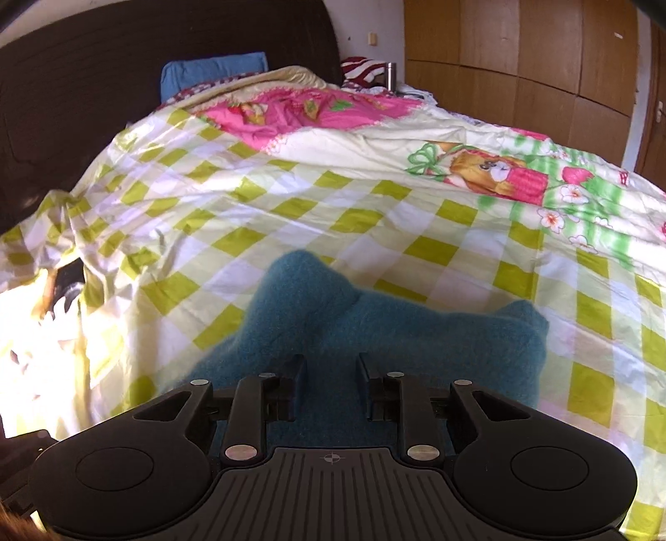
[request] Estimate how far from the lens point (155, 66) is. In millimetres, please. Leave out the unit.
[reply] 612
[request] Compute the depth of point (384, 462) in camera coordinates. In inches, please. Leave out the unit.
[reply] 2.1
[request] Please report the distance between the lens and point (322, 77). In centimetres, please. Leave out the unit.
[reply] 112.8
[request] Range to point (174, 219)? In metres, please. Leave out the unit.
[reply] 0.440
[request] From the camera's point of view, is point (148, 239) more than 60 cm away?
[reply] No.
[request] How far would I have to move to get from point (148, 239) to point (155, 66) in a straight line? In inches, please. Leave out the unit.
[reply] 25.1
